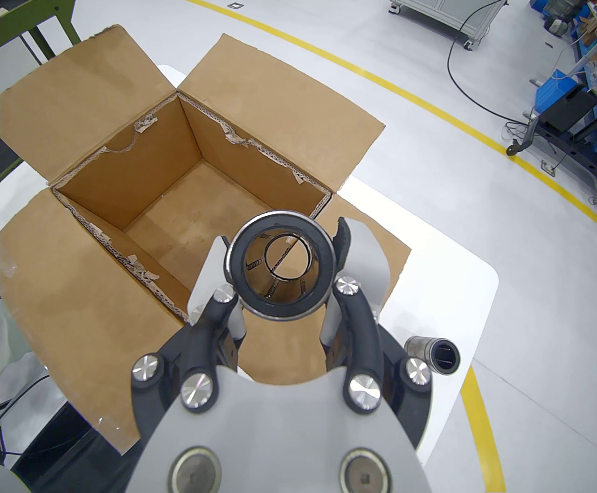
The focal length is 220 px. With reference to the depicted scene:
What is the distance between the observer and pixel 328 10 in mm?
1982

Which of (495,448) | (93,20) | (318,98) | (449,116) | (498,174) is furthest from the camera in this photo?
(93,20)

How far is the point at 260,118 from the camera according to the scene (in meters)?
0.32

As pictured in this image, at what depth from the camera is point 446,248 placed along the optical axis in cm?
44.8

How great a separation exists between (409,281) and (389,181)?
999 mm

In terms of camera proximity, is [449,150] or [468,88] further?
[468,88]

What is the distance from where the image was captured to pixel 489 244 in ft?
3.78

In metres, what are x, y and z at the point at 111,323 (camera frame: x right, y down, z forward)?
(-0.180, 0.088, 0.220)

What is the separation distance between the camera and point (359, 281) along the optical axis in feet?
0.28

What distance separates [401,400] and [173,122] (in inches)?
17.85

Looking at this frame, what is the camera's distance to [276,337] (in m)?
0.23

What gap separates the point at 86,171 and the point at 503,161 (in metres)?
2.09

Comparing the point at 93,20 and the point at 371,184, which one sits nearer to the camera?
the point at 371,184

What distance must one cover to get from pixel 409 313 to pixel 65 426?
0.86m

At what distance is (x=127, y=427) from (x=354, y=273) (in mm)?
257

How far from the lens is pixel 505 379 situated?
0.89m

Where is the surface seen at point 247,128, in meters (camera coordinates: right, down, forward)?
(-0.059, -0.155, 0.317)

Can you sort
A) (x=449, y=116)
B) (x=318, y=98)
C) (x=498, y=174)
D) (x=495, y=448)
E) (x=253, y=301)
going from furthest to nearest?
(x=449, y=116), (x=498, y=174), (x=495, y=448), (x=318, y=98), (x=253, y=301)

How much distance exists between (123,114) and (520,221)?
1870 mm

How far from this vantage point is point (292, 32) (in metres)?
1.79

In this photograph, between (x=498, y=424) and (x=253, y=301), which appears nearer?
(x=253, y=301)

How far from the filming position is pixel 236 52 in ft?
1.10

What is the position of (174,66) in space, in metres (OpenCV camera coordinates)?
(-0.815, -1.218, 1.532)
